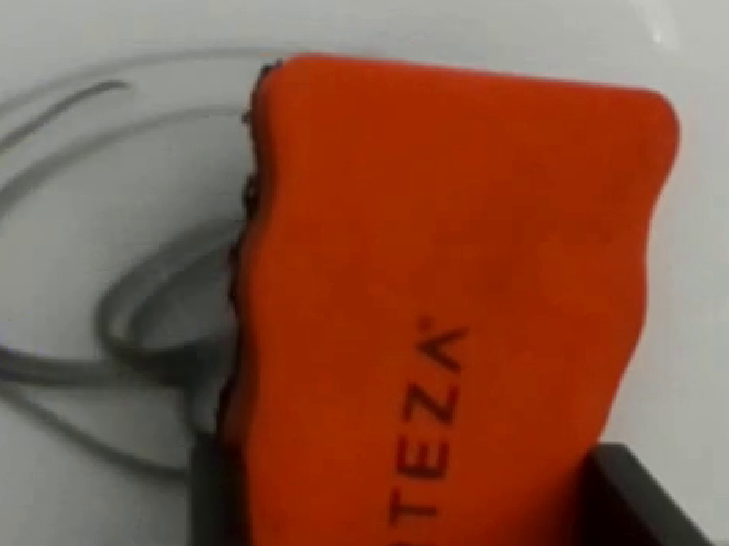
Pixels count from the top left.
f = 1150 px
Operator: Quick check: how far is pixel <569, 14> from the red duster located at <435, 243>?
Robot: ~64mm.
Operator: depth of pixel <281, 46>
Robot: ~198mm.
Operator: Roughly how much farther back than the red duster located at <435, 243> is pixel <183, 463>?
Robot: ~53mm.
Operator: When you look at this picture and think about how far things are from the camera, which would you say is nearer, pixel <166, 295> or pixel <312, 73>?
Robot: Pixel <312, 73>.
Operator: So how far is pixel <166, 295> from pixel <281, 46>?
Robot: ~47mm.
Operator: Depth estimate for pixel <233, 110>, please.
Robot: ~199mm.
Operator: Work out how far pixel <569, 14> is from the camera's viewpoint.
Robot: ~201mm.
Operator: Compute the depth of pixel <301, 175> in camera coordinates.
Robot: ~150mm.
